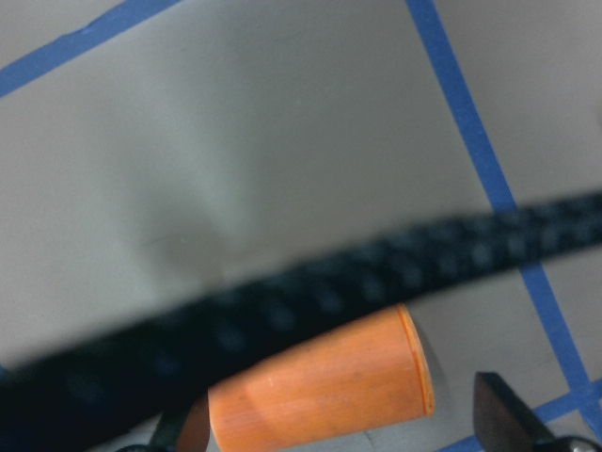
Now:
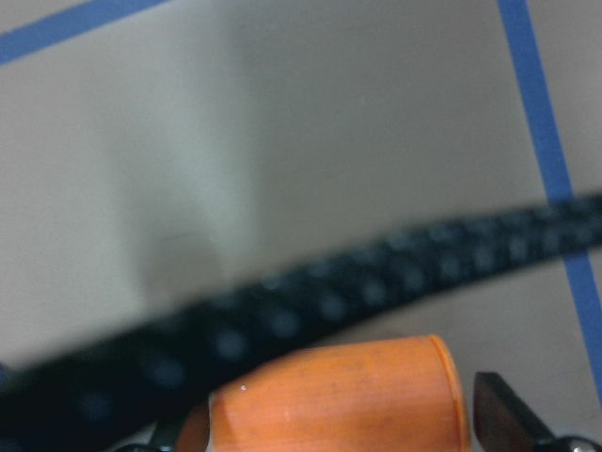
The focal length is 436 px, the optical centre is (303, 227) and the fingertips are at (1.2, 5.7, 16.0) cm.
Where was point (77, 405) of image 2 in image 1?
[78, 397]
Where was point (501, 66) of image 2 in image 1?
[418, 58]
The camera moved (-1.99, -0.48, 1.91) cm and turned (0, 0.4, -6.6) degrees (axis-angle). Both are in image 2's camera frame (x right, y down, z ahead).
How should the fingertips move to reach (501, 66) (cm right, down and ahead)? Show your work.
In image 1: (418, 58)
Lens distortion: small
Without the rotation = (418, 58) rotated by (0, -0.4, 6.6) degrees = (433, 72)
Shift in x = 433 - 501 = -68 px
Pixels from centre = 433 - 303 = 130 px
Depth = (focal length * move right - pixels from centre * move ahead) / shift = (436 * (-1.99) - 130 * 1.91) / (-68) = (-867.64 - 248.3) / (-68) = -1115.94 / (-68) = 16.4 cm
Right of the camera = (x - centre x) * depth / focal length = (501 - 303) * 16.4 / 436 = 7.4 cm
Down from the camera = (y - centre y) * depth / focal length = (66 - 227) * 16.4 / 436 = -6.1 cm
Offset = (right, down, depth) - fingertips = (7.4, -6.1, 16.4) - (1.2, 5.7, 16.0) = (6.2, -11.8, 0.4) cm
Between the fingers? no
